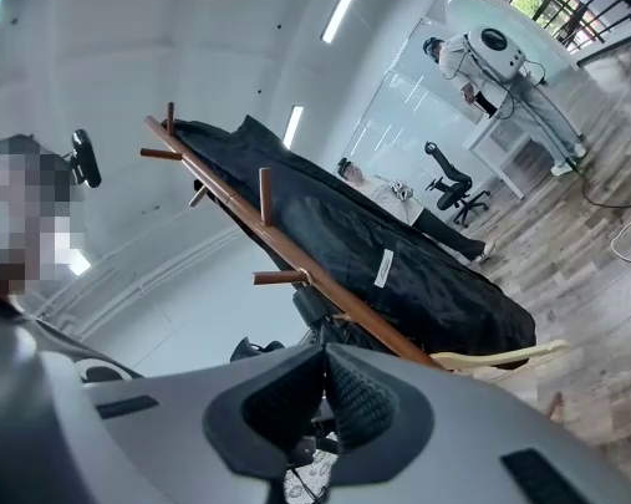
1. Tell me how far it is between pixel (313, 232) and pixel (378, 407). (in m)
0.26m
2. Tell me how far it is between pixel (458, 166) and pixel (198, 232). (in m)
4.68m
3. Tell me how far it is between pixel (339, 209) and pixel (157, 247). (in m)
3.40m
